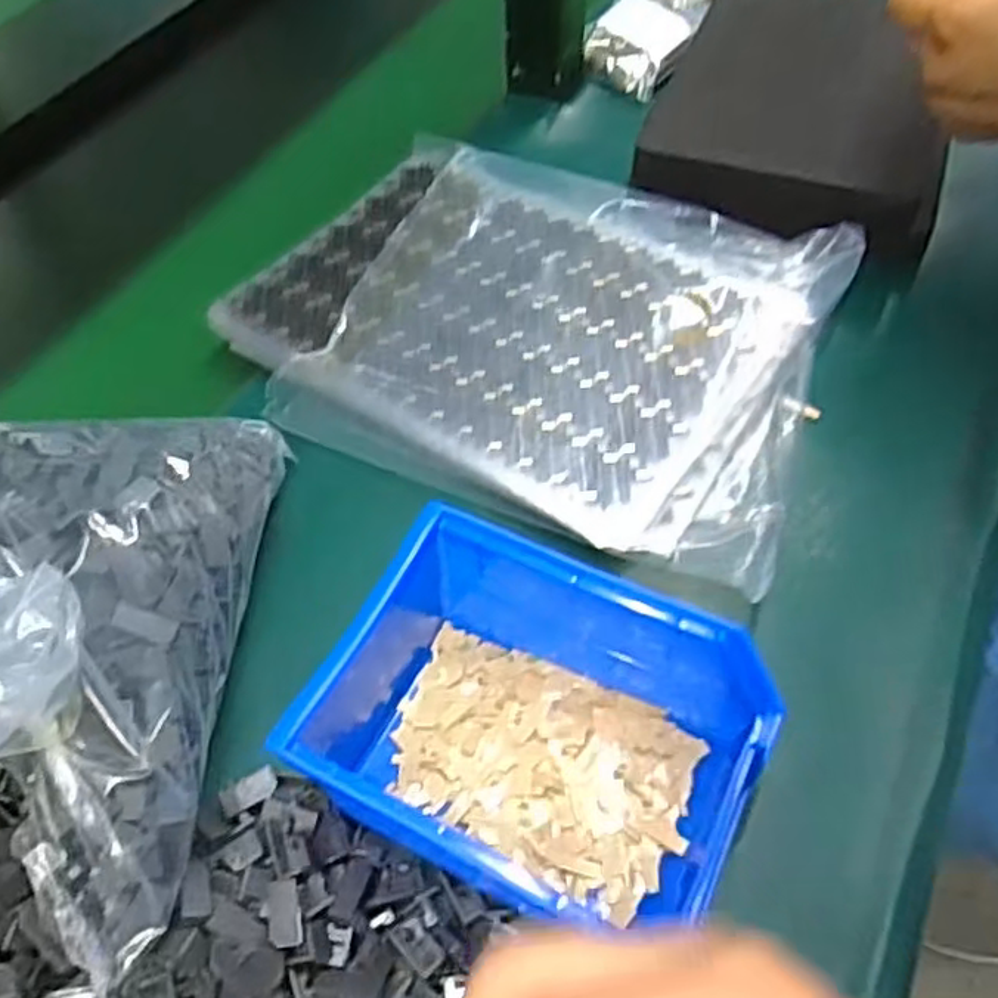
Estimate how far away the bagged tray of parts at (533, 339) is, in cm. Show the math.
Edges: (207, 310), (788, 475)
Real size ~ 32.0 cm
Apparent size = sqrt((788 - 207)**2 + (475 - 310)**2) = 604 px
Focal length ~ 880 px
Distance from the camera = focal length * real size / apparent size = 880 * 32.0 / 604 = 46.6 cm
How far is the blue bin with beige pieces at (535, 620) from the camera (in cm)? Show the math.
Edges: (336, 645), (744, 819)
Real size ~ 15.3 cm
Apparent size = sqrt((744 - 336)**2 + (819 - 645)**2) = 444 px
Distance from the camera = focal length * real size / apparent size = 880 * 15.3 / 444 = 30.3 cm
